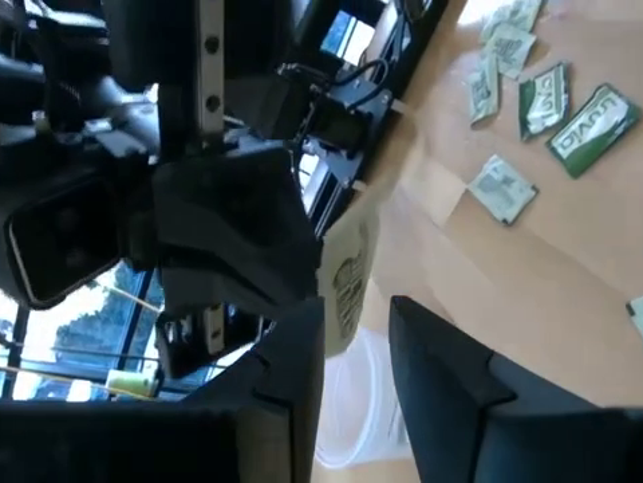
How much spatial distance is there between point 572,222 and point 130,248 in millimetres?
266

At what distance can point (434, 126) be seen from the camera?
0.456m

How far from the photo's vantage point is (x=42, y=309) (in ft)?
0.523

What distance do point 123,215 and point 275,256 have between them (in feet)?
0.243

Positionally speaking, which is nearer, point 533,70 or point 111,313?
point 533,70

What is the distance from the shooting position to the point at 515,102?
36.1 cm

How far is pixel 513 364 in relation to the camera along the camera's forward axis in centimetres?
7.1

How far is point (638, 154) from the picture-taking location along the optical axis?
0.851 feet

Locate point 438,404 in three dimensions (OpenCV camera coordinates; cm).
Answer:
(2.0, 2.8, 7.5)

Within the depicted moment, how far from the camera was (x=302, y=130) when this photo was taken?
0.518 meters

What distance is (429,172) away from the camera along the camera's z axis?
0.442 metres

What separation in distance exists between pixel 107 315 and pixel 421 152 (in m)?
3.031

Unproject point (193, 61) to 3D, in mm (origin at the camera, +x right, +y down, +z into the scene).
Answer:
(-45, -63, 152)

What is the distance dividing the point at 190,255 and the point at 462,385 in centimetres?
13.7

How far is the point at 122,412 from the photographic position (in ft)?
0.115

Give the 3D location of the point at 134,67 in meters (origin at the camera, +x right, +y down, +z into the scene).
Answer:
(-0.061, -0.057, 0.140)

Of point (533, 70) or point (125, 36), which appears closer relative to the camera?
point (125, 36)

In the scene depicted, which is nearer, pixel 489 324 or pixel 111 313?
pixel 489 324

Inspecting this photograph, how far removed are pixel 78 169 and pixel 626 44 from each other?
0.331 m

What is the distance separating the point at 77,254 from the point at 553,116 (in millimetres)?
320

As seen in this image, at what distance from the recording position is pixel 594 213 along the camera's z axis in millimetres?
274

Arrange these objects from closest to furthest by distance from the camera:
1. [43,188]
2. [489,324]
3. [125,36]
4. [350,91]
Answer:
[125,36] < [43,188] < [489,324] < [350,91]

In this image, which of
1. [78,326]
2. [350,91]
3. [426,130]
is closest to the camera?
[426,130]
